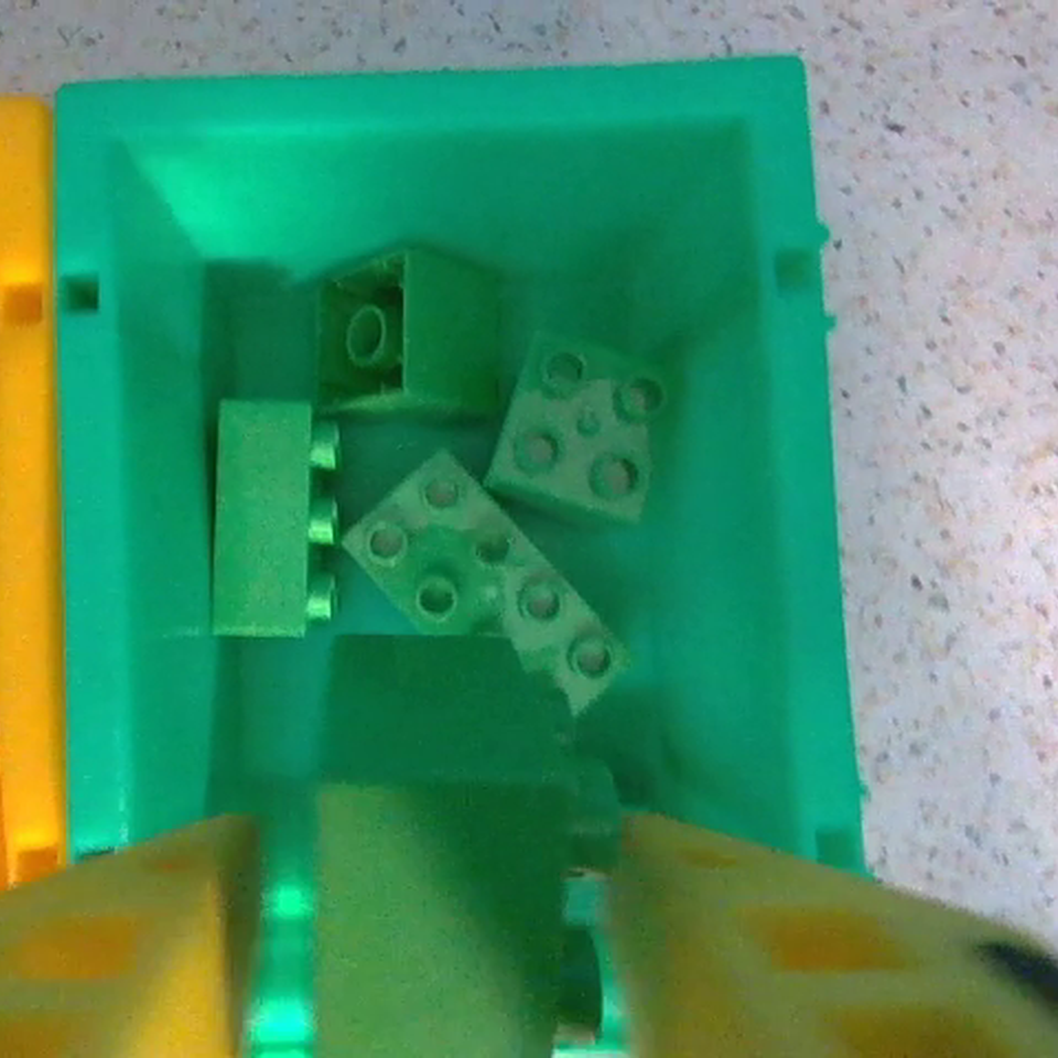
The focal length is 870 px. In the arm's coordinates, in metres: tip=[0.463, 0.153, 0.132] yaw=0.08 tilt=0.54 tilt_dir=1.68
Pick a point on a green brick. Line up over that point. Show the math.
Green brick: pixel (441, 893)
Going straight down, the gripper lands at: (434, 858)
Gap right in the image ≈ 0.000 m
Gap up in the image ≈ 0.002 m
Image right, in the arm's axes = (cos(yaw), sin(yaw)) = (cos(0.08), sin(0.08)) = (0.997, 0.080)
Image up, in the arm's axes = (-sin(yaw), cos(yaw)) = (-0.080, 0.997)
Move = gap right * image right + gap up * image up = 0.000 * (0.997, 0.080) + 0.002 * (-0.080, 0.997) = (0.000, 0.002) m
Goal = tip + move = (0.463, 0.153) + (0.000, 0.002) = (0.463, 0.155) m
Length of the move = sqrt(0.000^2 + 0.002^2) = 0.002 m
Lined up already (within 0.02 m)? 0.002 < 0.02, so yes
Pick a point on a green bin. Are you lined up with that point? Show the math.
Green bin: pixel (122, 397)
Going straight down, the gripper lands at: (434, 858)
Gap right in the image ≈ -0.049 m
Gap up in the image ≈ 0.060 m
Image right, in the arm's axes = (cos(yaw), sin(yaw)) = (cos(0.08), sin(0.08)) = (0.997, 0.080)
Image up, in the arm's axes = (-sin(yaw), cos(yaw)) = (-0.080, 0.997)
Move = gap right * image right + gap up * image up = -0.049 * (0.997, 0.080) + 0.060 * (-0.080, 0.997) = (-0.054, 0.056) m
Goal = tip + move = (0.463, 0.153) + (-0.054, 0.056) = (0.409, 0.209) m
Length of the move = sqrt((-0.054)^2 + 0.056^2) = 0.078 m
Lined up (within 0.02 m)? 0.078 >= 0.02, so no
